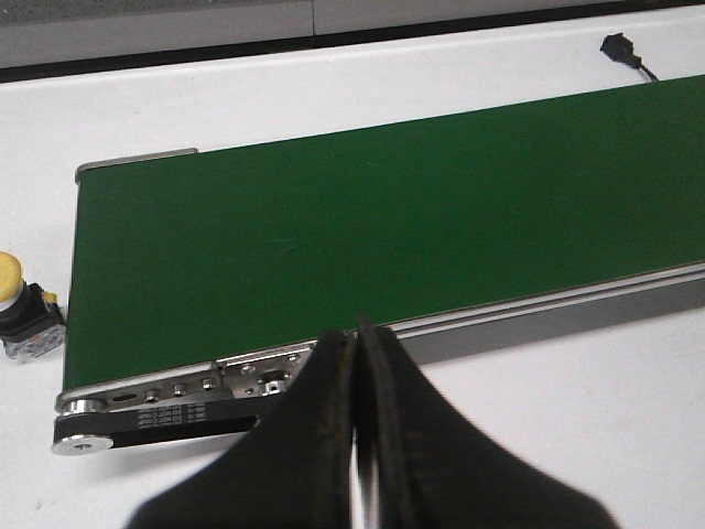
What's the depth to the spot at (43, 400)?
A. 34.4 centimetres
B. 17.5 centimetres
A. 34.4 centimetres
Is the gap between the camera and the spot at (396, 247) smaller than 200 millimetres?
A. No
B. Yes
A. No
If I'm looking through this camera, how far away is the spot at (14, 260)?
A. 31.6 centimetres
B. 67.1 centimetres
A. 31.6 centimetres
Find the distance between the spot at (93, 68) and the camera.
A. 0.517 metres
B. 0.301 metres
A. 0.517 metres
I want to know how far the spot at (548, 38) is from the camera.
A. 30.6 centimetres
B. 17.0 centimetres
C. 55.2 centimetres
C. 55.2 centimetres
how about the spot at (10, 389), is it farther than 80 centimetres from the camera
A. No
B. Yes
A. No
